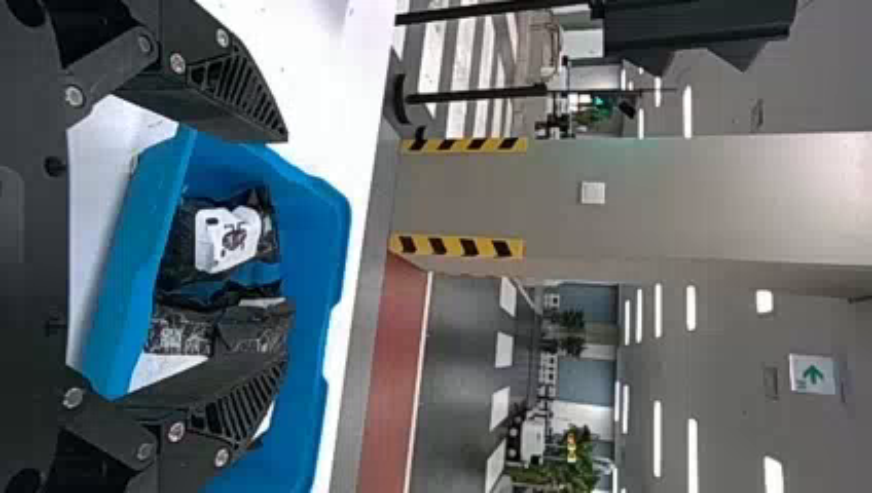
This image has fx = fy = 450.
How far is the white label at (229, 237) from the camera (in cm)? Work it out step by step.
Physical span ≈ 4.7 cm
Edge pixels: (229, 212), (229, 268)
Span in the image = 268 - 212 = 56 px
Depth = focal length · physical span / span in the image = 450 · 4.7 / 56 = 37.8 cm
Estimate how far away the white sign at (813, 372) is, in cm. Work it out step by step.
Physical span ≈ 22.3 cm
Edge pixels: (813, 356), (813, 393)
Span in the image = 393 - 356 = 37 px
Depth = focal length · physical span / span in the image = 450 · 22.3 / 37 = 271.2 cm
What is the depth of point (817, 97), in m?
3.199
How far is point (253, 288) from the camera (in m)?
0.420
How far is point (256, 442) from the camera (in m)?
0.460
